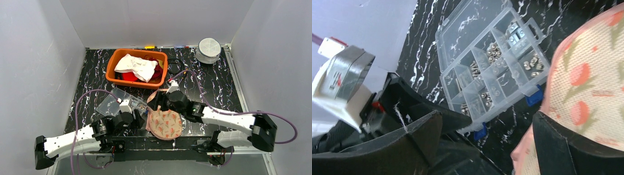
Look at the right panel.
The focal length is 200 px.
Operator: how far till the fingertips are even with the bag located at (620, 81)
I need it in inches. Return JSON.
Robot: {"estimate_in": 2}
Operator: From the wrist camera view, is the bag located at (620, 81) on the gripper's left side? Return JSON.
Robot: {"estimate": false}
